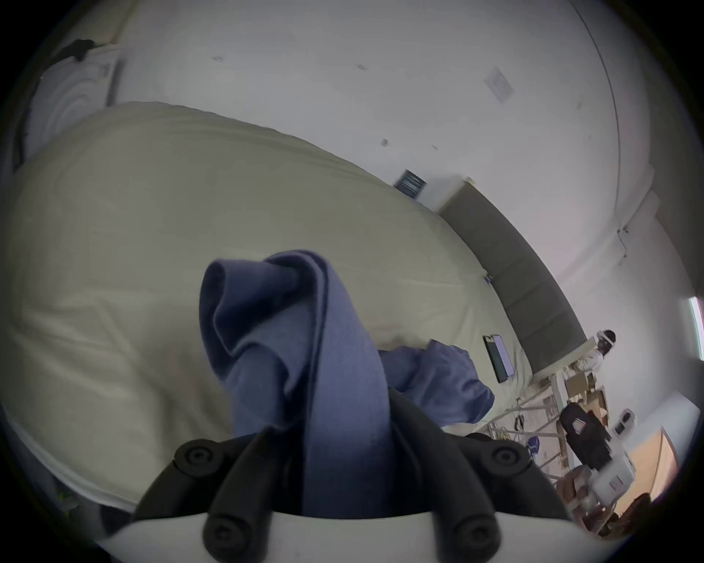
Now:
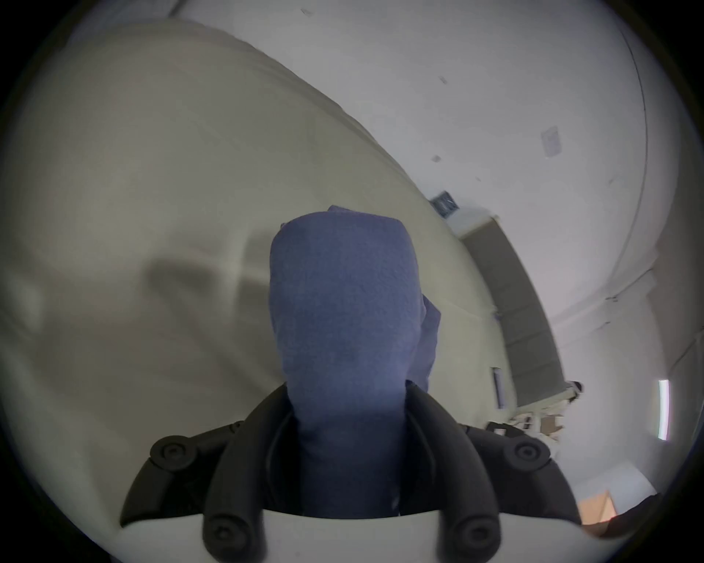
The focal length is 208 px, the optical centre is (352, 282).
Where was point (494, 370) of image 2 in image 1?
[487, 338]
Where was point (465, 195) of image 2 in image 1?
[428, 167]
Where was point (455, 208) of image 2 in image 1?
[423, 183]
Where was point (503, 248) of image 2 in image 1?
[481, 208]
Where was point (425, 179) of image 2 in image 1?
[383, 166]
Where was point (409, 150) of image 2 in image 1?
[352, 142]
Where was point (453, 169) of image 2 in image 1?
[403, 145]
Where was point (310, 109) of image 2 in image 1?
[222, 143]
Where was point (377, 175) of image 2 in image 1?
[292, 177]
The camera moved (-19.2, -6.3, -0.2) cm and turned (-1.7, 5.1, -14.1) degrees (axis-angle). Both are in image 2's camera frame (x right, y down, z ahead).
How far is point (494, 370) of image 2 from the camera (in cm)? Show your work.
Match in image 1: (487, 338)
Lens distortion: too large to triangulate
Depth by eye ≈ 62.2 cm
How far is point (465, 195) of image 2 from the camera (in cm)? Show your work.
Match in image 1: (428, 167)
Lens distortion: too large to triangulate
Depth by eye ≈ 112.6 cm
